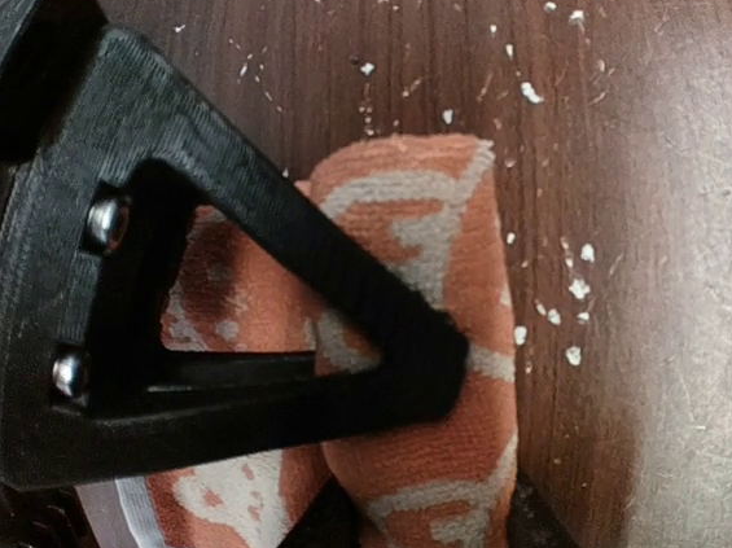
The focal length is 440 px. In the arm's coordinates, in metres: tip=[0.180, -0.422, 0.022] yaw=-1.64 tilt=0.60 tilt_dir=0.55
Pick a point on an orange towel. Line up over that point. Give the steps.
Orange towel: at (432, 486)
Spot straight below the gripper: (429, 488)
Gap right in the picture: about 0.009 m
Gap up in the picture: about 0.013 m
Picture right, in the arm's axes = (cos(yaw), sin(yaw)) = (cos(-1.64), sin(-1.64)) = (-0.069, -0.998)
Picture up, in the arm's axes = (-sin(yaw), cos(yaw)) = (0.998, -0.069)
Move = gap right * picture right + gap up * picture up = 0.009 * (-0.069, -0.998) + 0.013 * (0.998, -0.069) = (0.012, -0.010) m
New position = tip + move = (0.180, -0.422) + (0.012, -0.010) = (0.192, -0.432) m
Length of the move = sqrt(0.012^2 + (-0.010)^2) = 0.016 m
Lined up before the move (within 0.02 m)? 0.016 < 0.02, so yes
